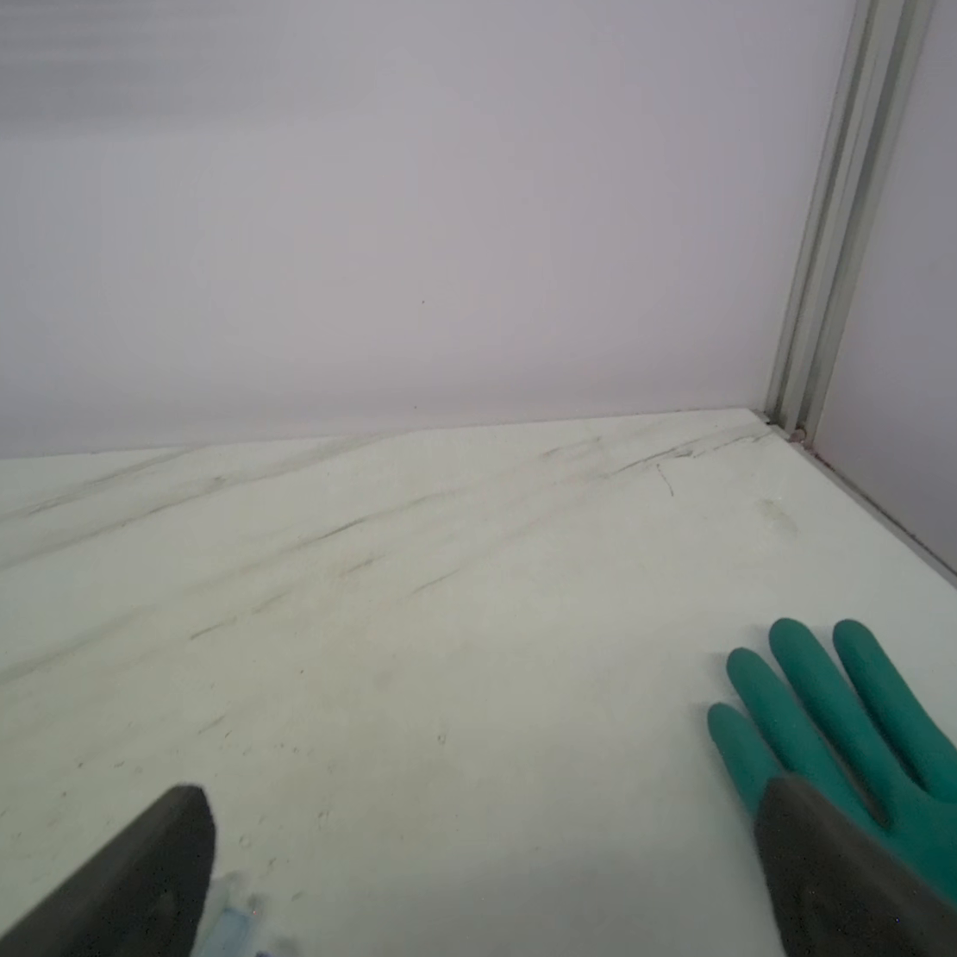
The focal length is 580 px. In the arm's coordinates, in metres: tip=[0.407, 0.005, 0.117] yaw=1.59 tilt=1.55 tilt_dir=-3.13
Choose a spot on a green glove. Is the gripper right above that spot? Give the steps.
Green glove: pixel (913, 765)
Spot straight below the gripper: below the image
Error right in the image ~ 0.146 m
Error up in the image ~ 0.072 m
Image right, in the arm's axes = (cos(yaw), sin(yaw)) = (cos(1.59), sin(1.59)) = (-0.019, 1.000)
Image up, in the arm's axes = (-sin(yaw), cos(yaw)) = (-1.000, -0.019)
Move = error right * image right + error up * image up = 0.146 * (-0.019, 1.000) + 0.072 * (-1.000, -0.019) = (-0.075, 0.145) m
New position = tip + move = (0.407, 0.005) + (-0.075, 0.145) = (0.332, 0.150) m
Length of the move = sqrt((-0.075)**2 + 0.145**2) = 0.163 m
Lined up (within 0.02 m)? 0.163 >= 0.02, so no
